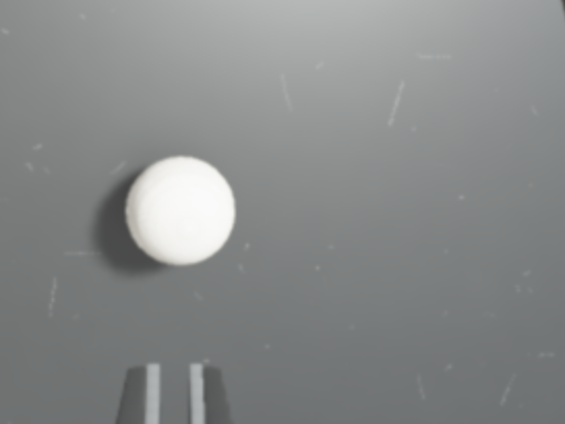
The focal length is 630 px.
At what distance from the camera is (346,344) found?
0.422 metres

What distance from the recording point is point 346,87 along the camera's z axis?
36.8cm

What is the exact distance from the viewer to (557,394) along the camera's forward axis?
1.601 ft

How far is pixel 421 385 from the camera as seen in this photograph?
45.1 cm

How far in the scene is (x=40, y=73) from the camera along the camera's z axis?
31.3 cm

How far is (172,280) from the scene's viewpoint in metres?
0.371

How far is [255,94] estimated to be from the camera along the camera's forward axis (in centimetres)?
35.2

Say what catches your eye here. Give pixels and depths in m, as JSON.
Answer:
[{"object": "ball", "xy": [181, 212], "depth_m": 0.301}]

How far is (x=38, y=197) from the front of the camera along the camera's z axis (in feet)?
1.086
